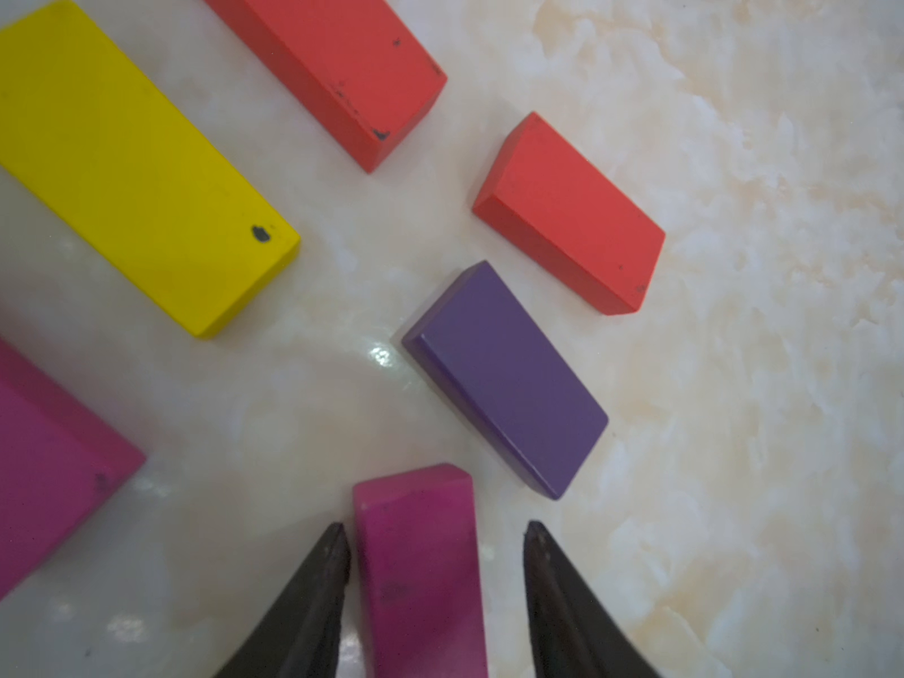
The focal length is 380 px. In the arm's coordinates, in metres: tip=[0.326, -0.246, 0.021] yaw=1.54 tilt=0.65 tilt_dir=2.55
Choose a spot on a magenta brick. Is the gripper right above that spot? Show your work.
Magenta brick: at (421, 563)
Where the gripper would land: (438, 545)
Gap right in the image ≈ -0.007 m
Gap up in the image ≈ 0.002 m
Image right, in the arm's axes = (cos(yaw), sin(yaw)) = (cos(1.54), sin(1.54)) = (0.031, 1.000)
Image up, in the arm's axes = (-sin(yaw), cos(yaw)) = (-1.000, 0.031)
Move = gap right · image right + gap up · image up = -0.007 · (0.031, 1.000) + 0.002 · (-1.000, 0.031) = (-0.002, -0.007) m
New position = tip + move = (0.326, -0.246) + (-0.002, -0.007) = (0.324, -0.253) m
Distance to move = √((-0.002)² + (-0.007)²) = 0.007 m
Lined up (within 0.02 m)? 0.007 < 0.02, so yes
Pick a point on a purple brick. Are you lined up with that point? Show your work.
Purple brick: at (509, 382)
Where the gripper would land: (438, 545)
Gap right in the image ≈ 0.019 m
Gap up in the image ≈ 0.038 m
Image right, in the arm's axes = (cos(yaw), sin(yaw)) = (cos(1.54), sin(1.54)) = (0.031, 1.000)
Image up, in the arm's axes = (-sin(yaw), cos(yaw)) = (-1.000, 0.031)
Move = gap right · image right + gap up · image up = 0.019 · (0.031, 1.000) + 0.038 · (-1.000, 0.031) = (-0.037, 0.020) m
New position = tip + move = (0.326, -0.246) + (-0.037, 0.020) = (0.289, -0.226) m
Distance to move = √((-0.037)² + 0.020²) = 0.042 m
Lined up (within 0.02 m)? 0.042 ≥ 0.02, so no
